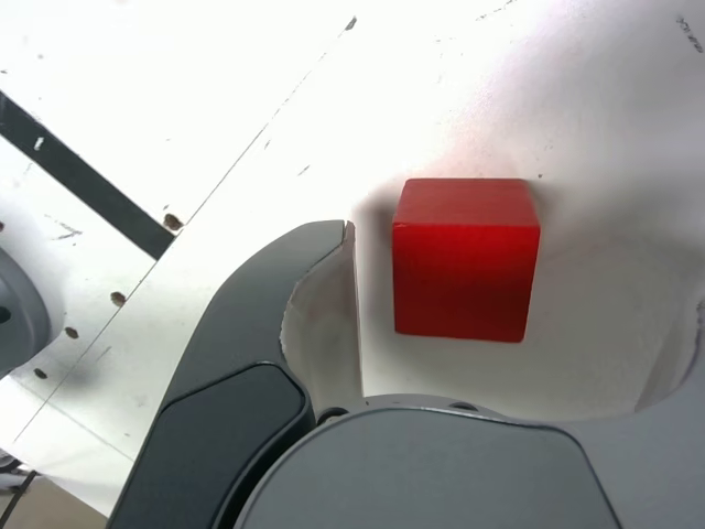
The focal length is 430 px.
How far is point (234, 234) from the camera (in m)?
0.185
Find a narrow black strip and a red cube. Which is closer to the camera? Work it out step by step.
Narrow black strip: pixel (20, 129), depth ≈ 18.2 cm
Red cube: pixel (466, 236), depth ≈ 11.8 cm
Depths: 11.8 < 18.2
Answer: red cube
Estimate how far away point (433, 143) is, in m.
0.147
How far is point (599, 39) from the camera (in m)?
0.122
